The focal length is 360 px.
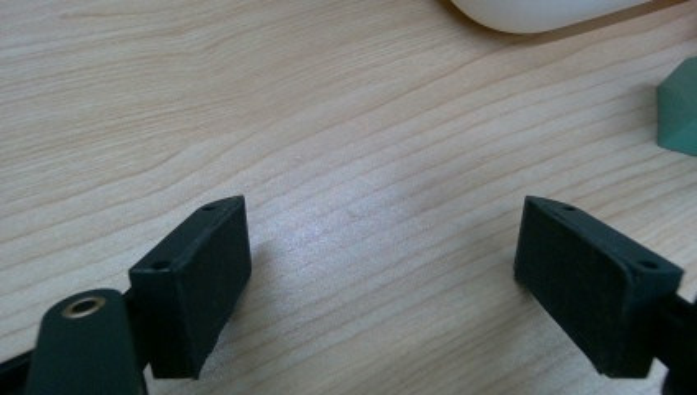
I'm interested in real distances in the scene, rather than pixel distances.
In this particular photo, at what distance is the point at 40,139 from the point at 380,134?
0.394 feet

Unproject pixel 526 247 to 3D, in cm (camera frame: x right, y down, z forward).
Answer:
(4.3, 1.2, 8.5)

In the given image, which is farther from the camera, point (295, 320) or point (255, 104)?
point (255, 104)

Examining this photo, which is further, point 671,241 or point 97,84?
point 97,84

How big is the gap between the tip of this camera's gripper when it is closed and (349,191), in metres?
0.013

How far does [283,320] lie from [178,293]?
0.145ft

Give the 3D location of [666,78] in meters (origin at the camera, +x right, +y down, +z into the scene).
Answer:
(0.119, -0.045, 0.133)

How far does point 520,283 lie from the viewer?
0.101 metres

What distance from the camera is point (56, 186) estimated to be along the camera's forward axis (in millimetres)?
116

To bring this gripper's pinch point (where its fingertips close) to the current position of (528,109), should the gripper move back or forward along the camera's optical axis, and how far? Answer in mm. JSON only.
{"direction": "forward", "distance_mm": 18}

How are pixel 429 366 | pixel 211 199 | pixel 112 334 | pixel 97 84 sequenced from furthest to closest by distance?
pixel 97 84 → pixel 211 199 → pixel 429 366 → pixel 112 334

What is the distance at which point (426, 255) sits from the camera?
10.4 cm

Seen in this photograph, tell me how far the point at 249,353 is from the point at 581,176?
116 mm

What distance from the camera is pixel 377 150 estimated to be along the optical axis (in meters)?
0.123

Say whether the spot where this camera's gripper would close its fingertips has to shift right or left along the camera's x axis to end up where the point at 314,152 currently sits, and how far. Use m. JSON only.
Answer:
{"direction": "left", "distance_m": 0.021}

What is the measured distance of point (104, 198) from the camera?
11.4 centimetres

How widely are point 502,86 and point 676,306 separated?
10.2cm

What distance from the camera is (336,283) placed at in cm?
10.1

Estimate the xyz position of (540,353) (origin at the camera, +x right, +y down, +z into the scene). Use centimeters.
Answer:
(4.9, 4.0, 9.2)

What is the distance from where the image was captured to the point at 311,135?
0.126m

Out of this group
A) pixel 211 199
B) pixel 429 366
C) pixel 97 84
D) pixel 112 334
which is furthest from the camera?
pixel 97 84

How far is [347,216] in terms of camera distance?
0.363 feet

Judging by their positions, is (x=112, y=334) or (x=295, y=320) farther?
(x=295, y=320)

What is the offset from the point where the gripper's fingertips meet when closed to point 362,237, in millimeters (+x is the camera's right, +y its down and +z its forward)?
(-6, 4, -6)

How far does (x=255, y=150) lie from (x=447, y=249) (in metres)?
0.071

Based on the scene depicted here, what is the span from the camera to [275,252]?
10.5 centimetres
